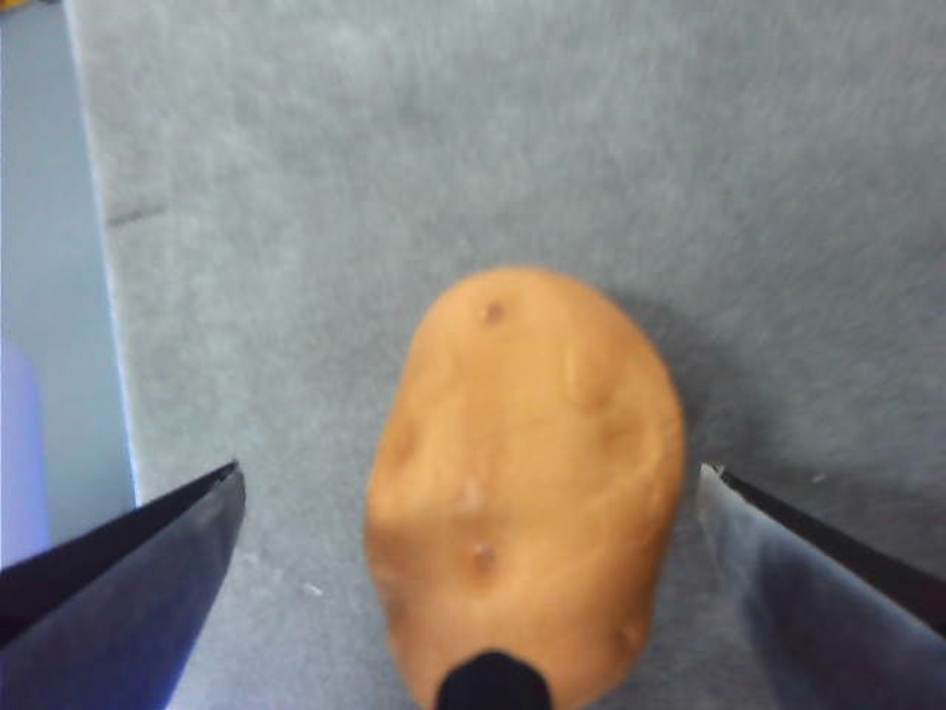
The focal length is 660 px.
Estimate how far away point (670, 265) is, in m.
0.179
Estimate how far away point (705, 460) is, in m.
0.166
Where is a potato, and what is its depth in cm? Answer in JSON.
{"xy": [523, 474], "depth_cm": 11.7}
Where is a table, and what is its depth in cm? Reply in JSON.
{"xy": [445, 147], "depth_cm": 19.6}
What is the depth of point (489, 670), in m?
0.108
